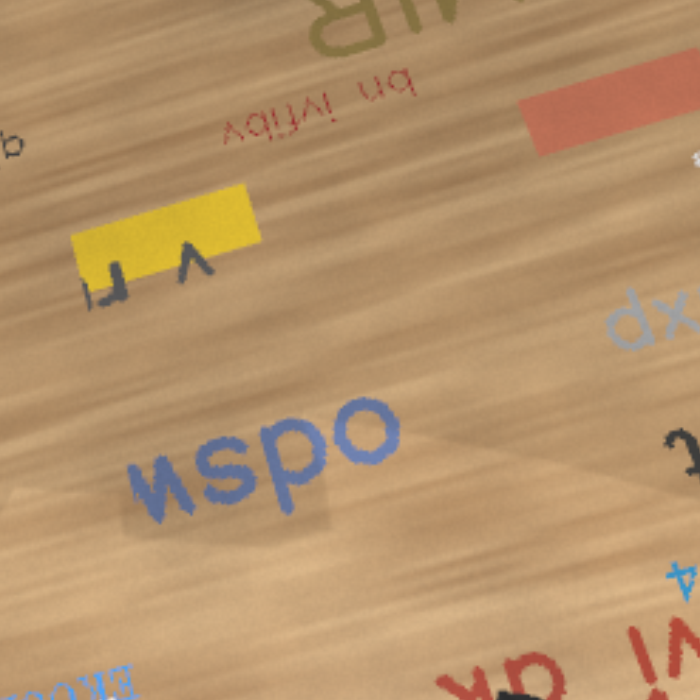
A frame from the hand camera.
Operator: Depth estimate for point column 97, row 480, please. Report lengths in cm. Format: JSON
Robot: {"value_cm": 14.5}
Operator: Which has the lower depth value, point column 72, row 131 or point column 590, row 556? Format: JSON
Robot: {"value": "point column 590, row 556"}
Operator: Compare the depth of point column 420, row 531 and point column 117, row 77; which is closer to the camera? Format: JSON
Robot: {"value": "point column 420, row 531"}
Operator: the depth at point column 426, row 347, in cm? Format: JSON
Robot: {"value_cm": 16.0}
